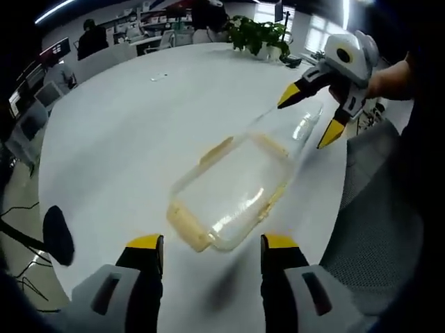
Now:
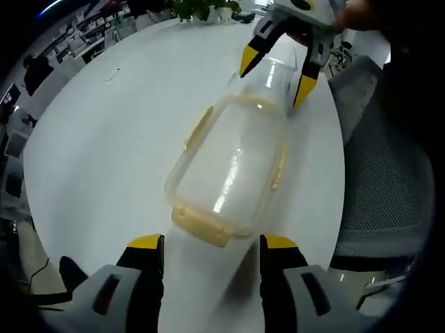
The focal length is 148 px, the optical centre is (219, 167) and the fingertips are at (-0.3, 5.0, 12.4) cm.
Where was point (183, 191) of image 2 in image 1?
[183, 198]
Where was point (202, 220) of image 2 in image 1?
[190, 222]
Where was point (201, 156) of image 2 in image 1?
[210, 174]
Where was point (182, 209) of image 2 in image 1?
[177, 209]
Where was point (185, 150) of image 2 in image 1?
[198, 164]
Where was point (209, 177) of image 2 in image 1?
[210, 193]
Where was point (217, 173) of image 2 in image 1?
[219, 192]
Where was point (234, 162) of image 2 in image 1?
[236, 188]
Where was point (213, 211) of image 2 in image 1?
[203, 221]
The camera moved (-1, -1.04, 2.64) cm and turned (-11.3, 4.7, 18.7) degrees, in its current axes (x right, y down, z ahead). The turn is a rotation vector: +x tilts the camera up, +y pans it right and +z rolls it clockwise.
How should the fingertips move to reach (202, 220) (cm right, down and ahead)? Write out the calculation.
Same point in image 1: (190, 222)
Lens distortion: too large to triangulate
Depth: about 14.0 cm
Right of the camera: about -1.6 cm
Down from the camera: about 5.3 cm
From the fingertips = (right, down, depth) - fingertips = (-1.6, 5.3, 14.0) - (-0.3, 5.0, 12.4) = (-1.3, 0.3, 1.6) cm
Between the fingers? no
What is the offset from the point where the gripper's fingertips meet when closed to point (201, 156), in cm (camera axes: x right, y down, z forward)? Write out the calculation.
Same point in image 1: (210, 174)
Lens distortion: small
Corrected for the turn = (210, 174) rotated by (11.3, -4.7, -18.7) degrees = (196, 150)
Disparity in y = 150 - 156 = -6 px, too small to triangulate
Depth: about 17.4 cm
Right of the camera = (x - centre x) * depth / focal length = (201 - 219) * 17.4 / 148 = -2.1 cm
Down from the camera = (y - centre y) * depth / focal length = (156 - 167) * 17.4 / 148 = -1.3 cm
From the fingertips = (right, down, depth) - fingertips = (-2.1, -1.3, 17.4) - (-0.3, 5.0, 12.4) = (-1.8, -6.3, 5.0) cm
Between the fingers? no
